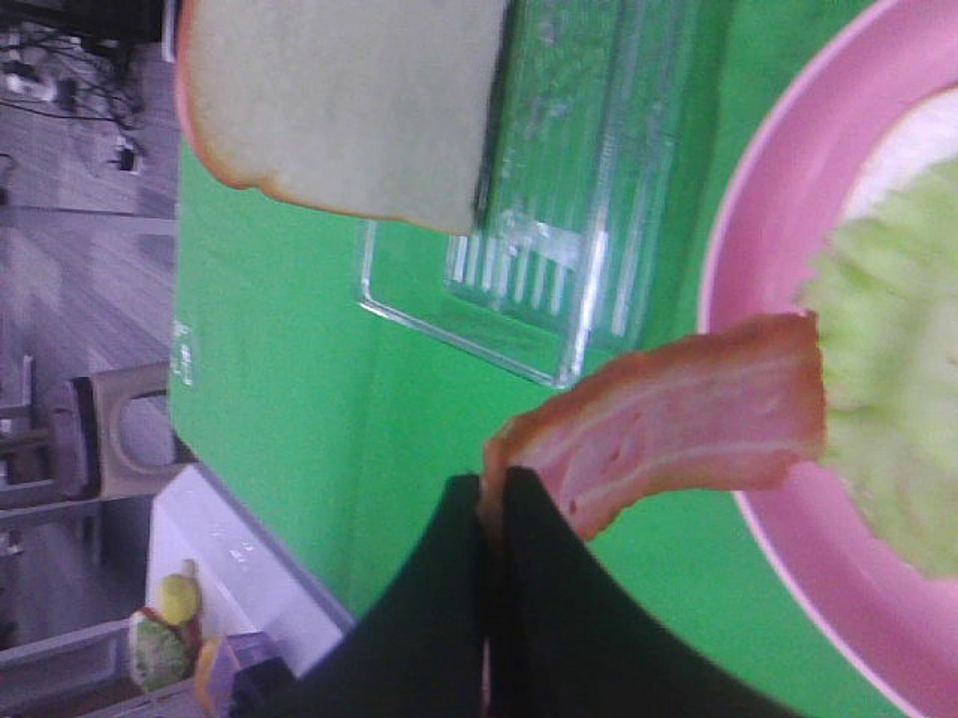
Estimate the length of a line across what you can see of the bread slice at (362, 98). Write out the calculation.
True size ≈ 13.1 cm
Opposite edges: (177, 70), (486, 117)
Size in pixels = √((486 − 177)² + (117 − 70)²) = 313 px
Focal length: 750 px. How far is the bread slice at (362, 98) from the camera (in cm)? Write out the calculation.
Depth = focal length × true size ÷ size in pixels = 750 × 13.1 ÷ 313 = 31.4 cm
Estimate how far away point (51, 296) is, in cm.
320.1
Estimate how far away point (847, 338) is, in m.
0.209
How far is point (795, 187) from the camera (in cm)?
22.9
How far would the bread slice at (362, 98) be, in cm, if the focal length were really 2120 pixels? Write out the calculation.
Depth = focal length × true size ÷ size in pixels = 2120 × 13.1 ÷ 313 = 88.7 cm
